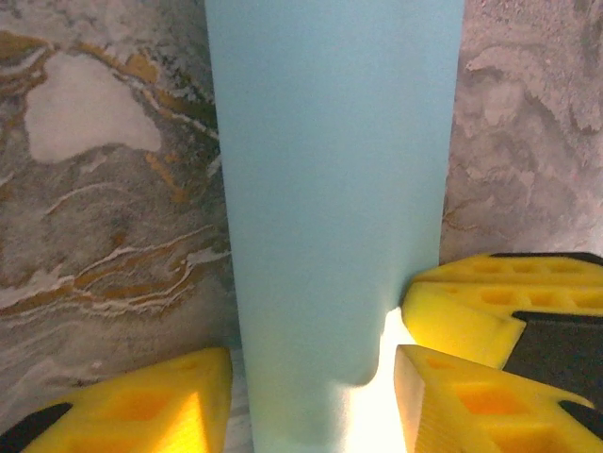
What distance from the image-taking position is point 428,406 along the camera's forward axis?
6.9 cm

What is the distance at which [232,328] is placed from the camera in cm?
9.6

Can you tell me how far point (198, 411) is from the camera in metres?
0.068

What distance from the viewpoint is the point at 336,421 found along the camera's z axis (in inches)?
4.01

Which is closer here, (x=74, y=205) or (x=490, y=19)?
(x=74, y=205)

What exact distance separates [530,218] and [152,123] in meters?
0.171

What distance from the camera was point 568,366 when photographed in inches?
3.69

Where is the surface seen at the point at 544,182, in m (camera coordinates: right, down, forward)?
(0.111, -0.021, 0.170)

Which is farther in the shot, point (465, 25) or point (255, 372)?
point (465, 25)

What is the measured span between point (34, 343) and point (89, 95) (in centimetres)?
4.9

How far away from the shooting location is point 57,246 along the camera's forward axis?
0.226 ft

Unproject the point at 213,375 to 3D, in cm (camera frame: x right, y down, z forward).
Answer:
(-2.0, 3.1, 7.8)

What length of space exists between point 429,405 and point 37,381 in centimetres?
7.7

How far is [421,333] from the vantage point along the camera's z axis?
12.1 centimetres

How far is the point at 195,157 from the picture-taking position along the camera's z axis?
3.08 inches

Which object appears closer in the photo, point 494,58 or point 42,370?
point 42,370

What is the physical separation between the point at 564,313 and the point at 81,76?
123mm
